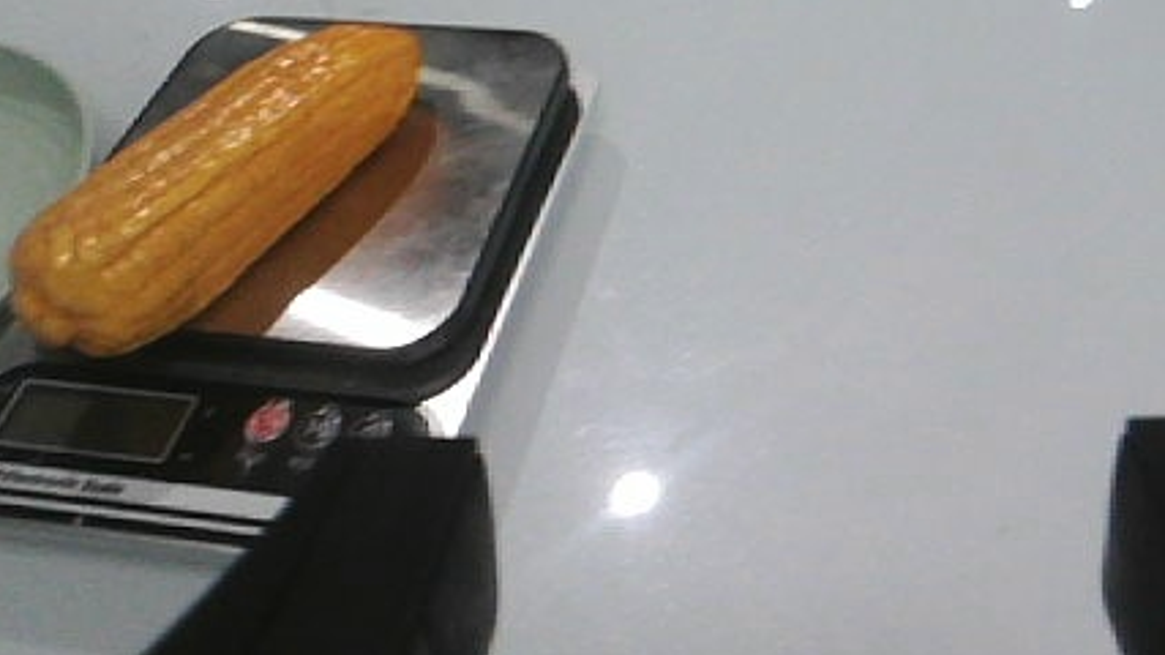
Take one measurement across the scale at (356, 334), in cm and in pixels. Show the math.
Real size ≈ 18.4 cm
Edges: (47, 520), (576, 125)
Size in the image = √((576 - 47)² + (520 - 125)²) = 660 px
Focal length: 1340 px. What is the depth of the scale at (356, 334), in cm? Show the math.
Depth = focal length · real size / size in the image = 1340 · 18.4 / 660 = 37.4 cm
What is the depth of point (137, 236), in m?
0.35
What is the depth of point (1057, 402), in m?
0.38
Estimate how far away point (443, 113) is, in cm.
43.2
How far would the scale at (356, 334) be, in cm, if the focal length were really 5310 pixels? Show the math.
Depth = focal length · real size / size in the image = 5310 · 18.4 / 660 = 148.0 cm
